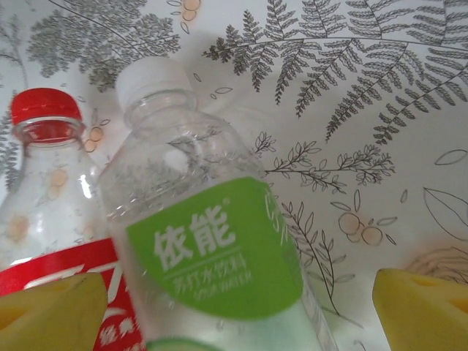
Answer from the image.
camera range to the green label at (x=218, y=248) (meters):
0.083
the green label at (x=218, y=248) breadth (meters):
0.043
